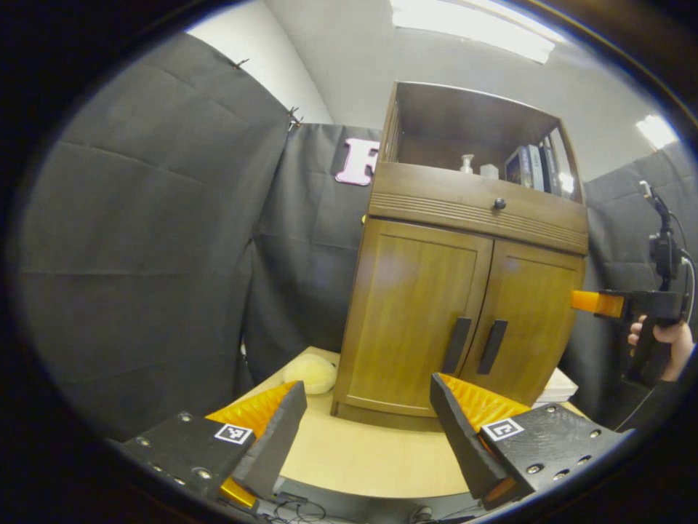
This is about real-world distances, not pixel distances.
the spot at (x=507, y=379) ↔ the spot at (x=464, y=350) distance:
6.3 inches
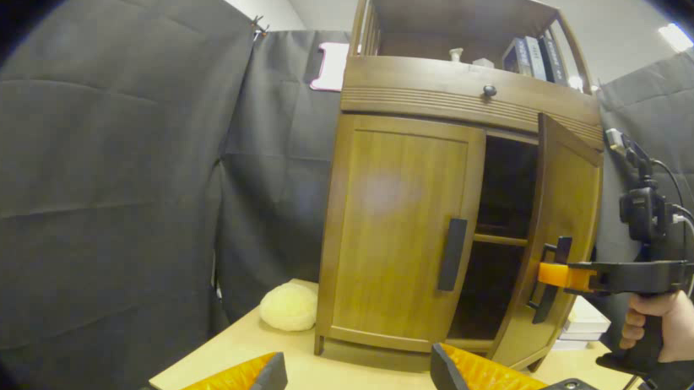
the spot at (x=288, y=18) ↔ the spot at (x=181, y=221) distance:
51.6 inches
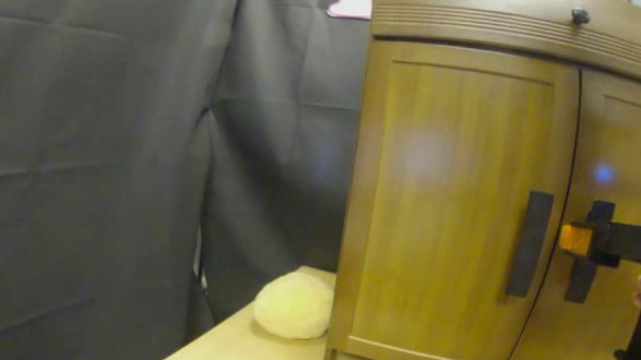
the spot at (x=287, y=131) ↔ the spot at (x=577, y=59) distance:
29.8 inches
